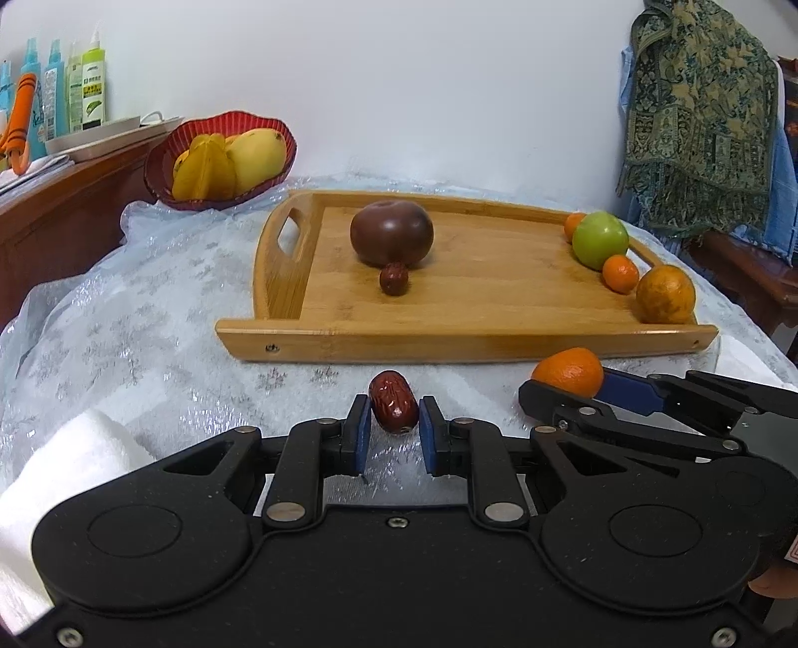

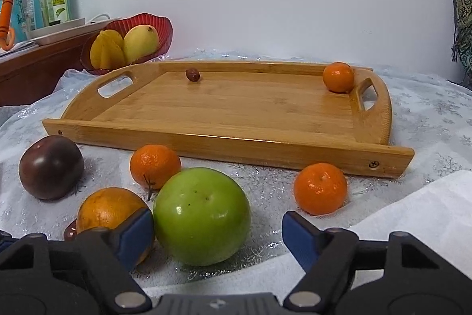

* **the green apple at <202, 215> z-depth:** 0.15 m
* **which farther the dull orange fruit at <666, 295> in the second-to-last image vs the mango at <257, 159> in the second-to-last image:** the mango
